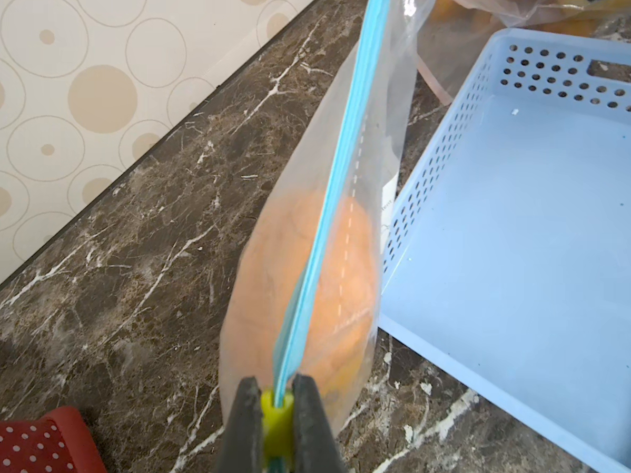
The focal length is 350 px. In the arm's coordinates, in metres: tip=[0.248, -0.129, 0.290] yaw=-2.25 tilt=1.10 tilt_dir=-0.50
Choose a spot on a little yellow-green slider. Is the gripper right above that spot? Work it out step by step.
Little yellow-green slider: pixel (274, 424)
Going straight down, the gripper lands at: (276, 393)
Error right in the image ~ 0.003 m
Error up in the image ~ -0.007 m
Image right, in the arm's axes = (cos(yaw), sin(yaw)) = (cos(-2.25), sin(-2.25)) = (-0.628, -0.778)
Image up, in the arm's axes = (-sin(yaw), cos(yaw)) = (0.778, -0.628)
Move = error right * image right + error up * image up = 0.003 * (-0.628, -0.778) + (-0.007) * (0.778, -0.628) = (-0.007, 0.002) m
New position = tip + move = (0.248, -0.129) + (-0.007, 0.002) = (0.241, -0.127) m
Distance to move = sqrt((-0.007)**2 + 0.002**2) = 0.007 m
Lined up (within 0.02 m)? 0.007 < 0.02, so yes
